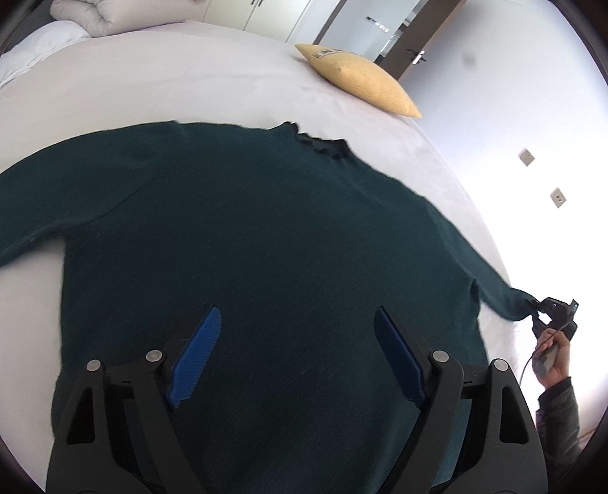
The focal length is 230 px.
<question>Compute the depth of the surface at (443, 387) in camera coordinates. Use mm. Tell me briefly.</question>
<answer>About 56 mm.</answer>
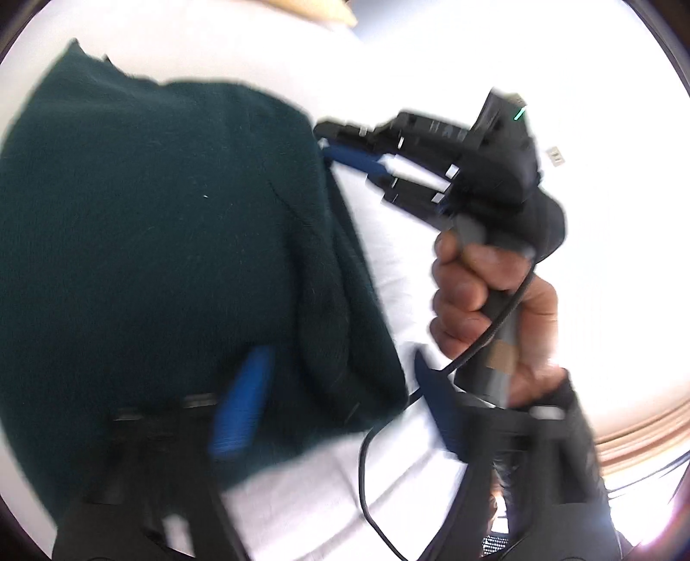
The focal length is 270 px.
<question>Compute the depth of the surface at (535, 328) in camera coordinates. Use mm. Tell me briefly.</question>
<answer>About 110 mm.</answer>
